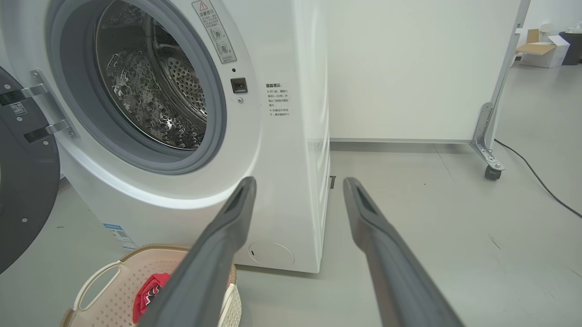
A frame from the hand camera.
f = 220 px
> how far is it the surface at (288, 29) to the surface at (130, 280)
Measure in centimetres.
About 60.1 centimetres, straight-line.
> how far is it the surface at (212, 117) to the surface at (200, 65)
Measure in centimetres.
About 7.8 centimetres, straight-line.
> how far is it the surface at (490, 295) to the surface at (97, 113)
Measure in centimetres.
About 93.9 centimetres, straight-line.
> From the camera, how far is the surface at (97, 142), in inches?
Roughly 17.8 inches from the viewpoint.
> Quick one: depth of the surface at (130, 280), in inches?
Somewhere near 19.8 inches.
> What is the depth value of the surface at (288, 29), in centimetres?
That's 26.4 centimetres.
